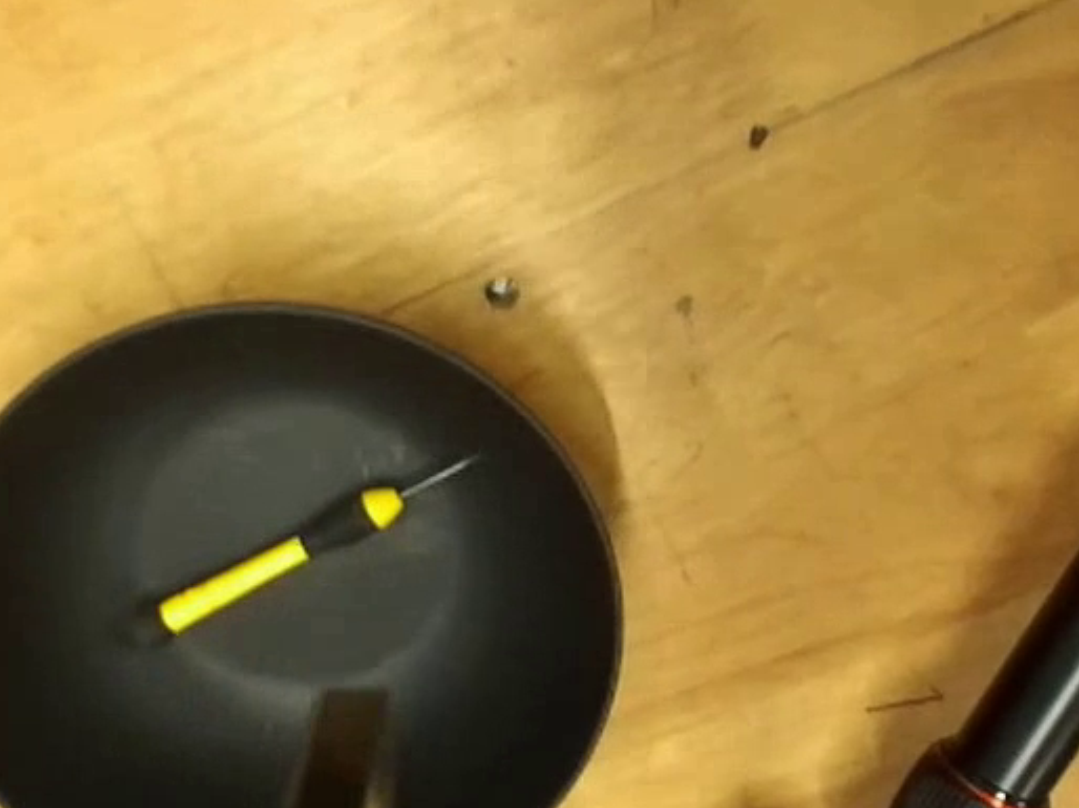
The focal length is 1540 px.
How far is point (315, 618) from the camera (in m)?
0.45
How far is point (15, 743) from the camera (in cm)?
41.0
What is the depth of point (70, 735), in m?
0.42
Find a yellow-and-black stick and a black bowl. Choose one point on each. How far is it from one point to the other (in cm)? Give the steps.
Yellow-and-black stick: at (368, 515), depth ≈ 43.1 cm
Black bowl: at (227, 414), depth ≈ 42.3 cm
Offset across the image ≈ 4.7 cm
Depth offset = 43.1 - 42.3 = 0.8 cm
Straight-line distance = sqrt(offset across the image^2 + depth offset^2) = sqrt(4.7^2 + 0.8^2) = 4.8 cm
